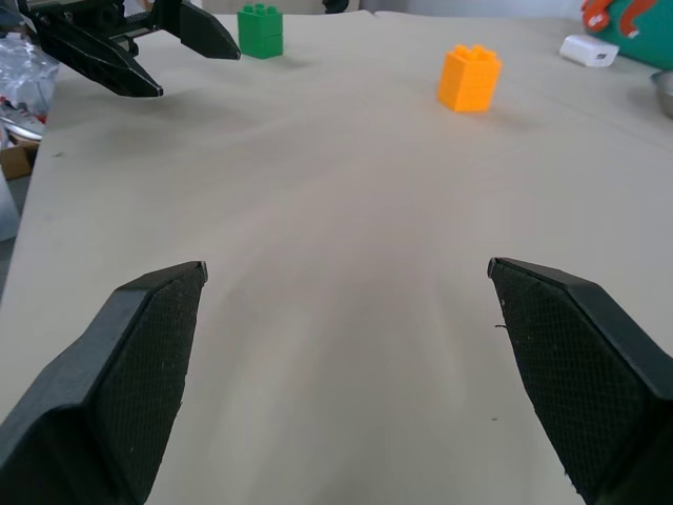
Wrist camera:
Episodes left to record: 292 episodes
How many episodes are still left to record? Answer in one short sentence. There are 292 episodes left to record.
What distance separates the green cube near [260, 31] from the camera? Use centimetres. 39.2 cm.
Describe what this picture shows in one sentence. Two dark gripper fingers reach over a pale tabletop with a few toy blocks and other small items toward the far side, and another black gripper at the upper left.
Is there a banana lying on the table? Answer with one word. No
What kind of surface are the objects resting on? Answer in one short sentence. They are resting on a pale, light-coloured tabletop.
Depth to the yellow-orange cube near [470, 77], please. Use centimetres. 31.3 cm.
